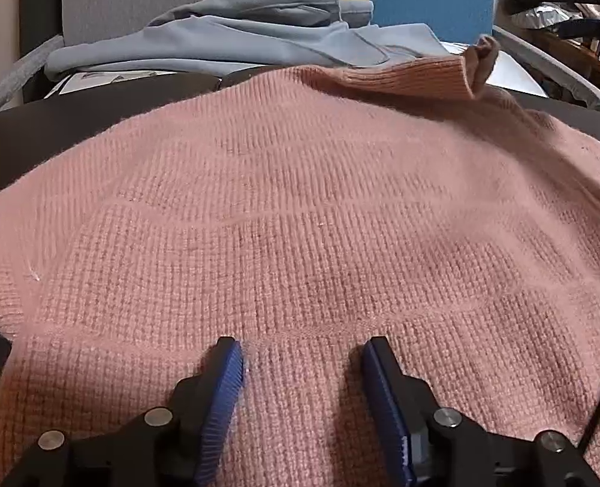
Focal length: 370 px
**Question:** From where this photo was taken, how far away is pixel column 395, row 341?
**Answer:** 121 millimeters.

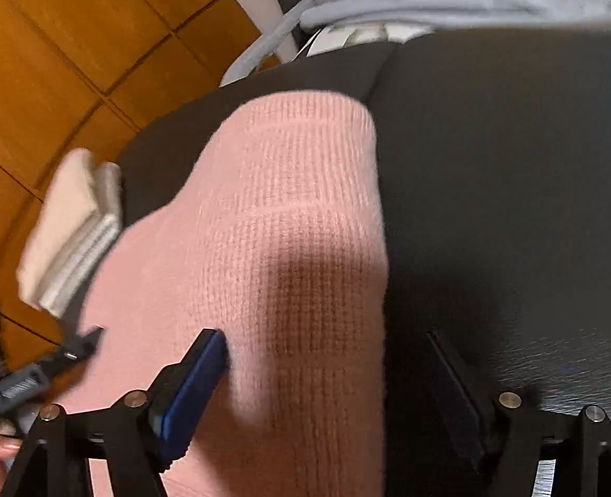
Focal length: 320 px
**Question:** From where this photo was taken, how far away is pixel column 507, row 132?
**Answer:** 145 millimeters.

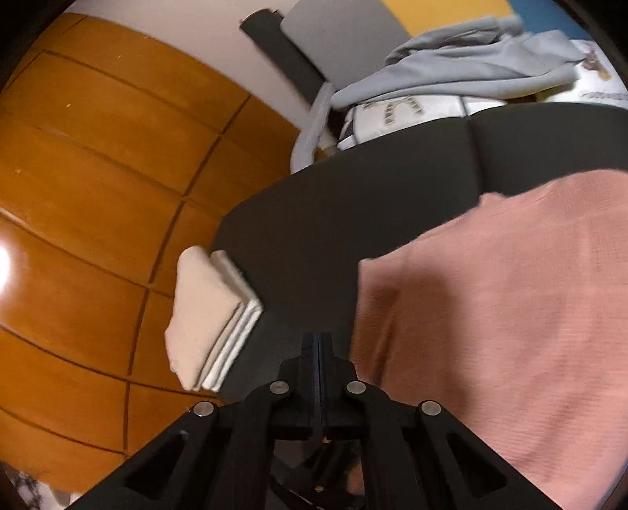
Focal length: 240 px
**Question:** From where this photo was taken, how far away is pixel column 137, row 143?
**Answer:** 688 millimeters.

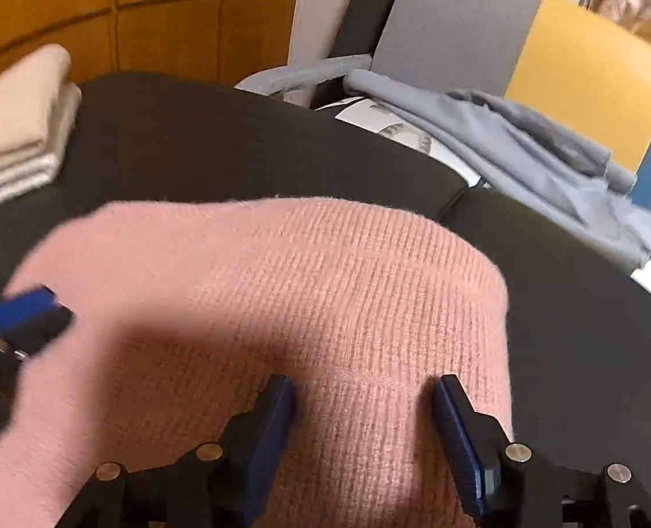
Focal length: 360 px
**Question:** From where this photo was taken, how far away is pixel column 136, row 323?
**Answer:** 132 millimeters.

